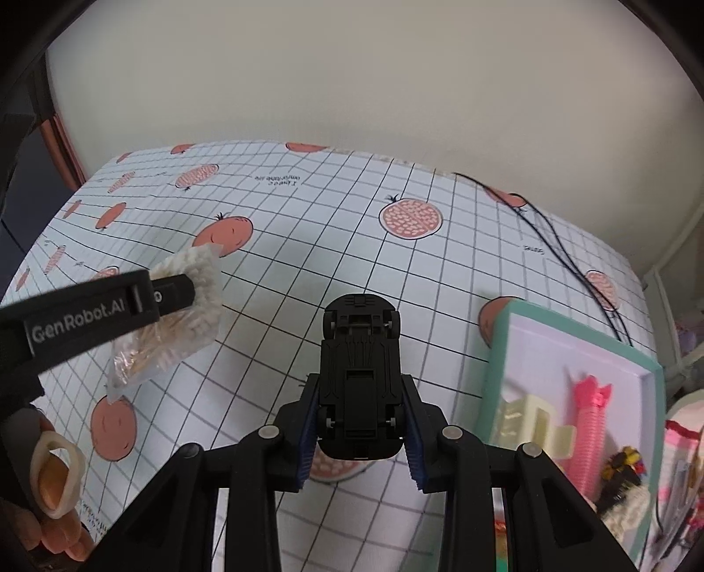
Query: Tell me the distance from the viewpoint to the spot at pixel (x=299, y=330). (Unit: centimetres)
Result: About 19.8 centimetres from the camera.
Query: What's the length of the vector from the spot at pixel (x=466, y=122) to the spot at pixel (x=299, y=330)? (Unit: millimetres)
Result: Around 349 millimetres, point to point.
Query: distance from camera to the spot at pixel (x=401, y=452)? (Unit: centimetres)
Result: Roughly 15.5 centimetres.
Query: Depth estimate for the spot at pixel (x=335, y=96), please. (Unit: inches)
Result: It's about 12.4 inches away.
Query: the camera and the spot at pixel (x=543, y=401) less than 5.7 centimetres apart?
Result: No
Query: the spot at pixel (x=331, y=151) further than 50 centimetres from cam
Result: No
